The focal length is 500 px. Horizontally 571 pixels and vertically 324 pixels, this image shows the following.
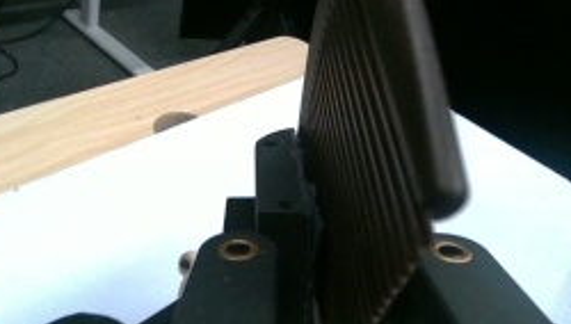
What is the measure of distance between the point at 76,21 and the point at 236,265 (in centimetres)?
185.0

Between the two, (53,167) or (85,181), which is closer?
(85,181)

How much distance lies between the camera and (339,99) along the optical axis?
0.08 metres

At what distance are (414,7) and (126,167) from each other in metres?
0.30

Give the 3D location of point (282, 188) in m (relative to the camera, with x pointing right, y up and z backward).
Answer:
(-0.001, -0.005, -0.093)

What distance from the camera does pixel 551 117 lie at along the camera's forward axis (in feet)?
3.89

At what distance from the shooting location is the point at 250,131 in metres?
0.40

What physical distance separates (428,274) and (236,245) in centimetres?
2.8

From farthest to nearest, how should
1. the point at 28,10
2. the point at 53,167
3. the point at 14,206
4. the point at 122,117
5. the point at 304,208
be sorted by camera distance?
the point at 28,10 → the point at 122,117 → the point at 53,167 → the point at 14,206 → the point at 304,208

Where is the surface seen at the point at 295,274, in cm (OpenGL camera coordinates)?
(0.2, -2.0, -8.7)

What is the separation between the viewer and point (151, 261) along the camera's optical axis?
0.28 m

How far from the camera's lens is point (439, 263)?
0.239 ft

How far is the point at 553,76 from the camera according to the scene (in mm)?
1154

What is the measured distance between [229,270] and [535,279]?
34.7 cm

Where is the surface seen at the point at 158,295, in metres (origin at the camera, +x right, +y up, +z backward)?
(-0.068, -0.072, -0.267)

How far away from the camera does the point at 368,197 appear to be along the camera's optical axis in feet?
0.22

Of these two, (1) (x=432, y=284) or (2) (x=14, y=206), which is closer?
(1) (x=432, y=284)

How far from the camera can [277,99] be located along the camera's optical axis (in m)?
0.45

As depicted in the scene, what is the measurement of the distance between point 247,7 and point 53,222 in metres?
1.37

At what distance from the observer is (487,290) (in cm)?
6.7

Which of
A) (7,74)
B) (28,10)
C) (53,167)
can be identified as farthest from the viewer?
(28,10)

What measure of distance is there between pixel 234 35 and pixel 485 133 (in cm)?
116.2

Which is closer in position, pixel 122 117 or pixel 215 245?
pixel 215 245
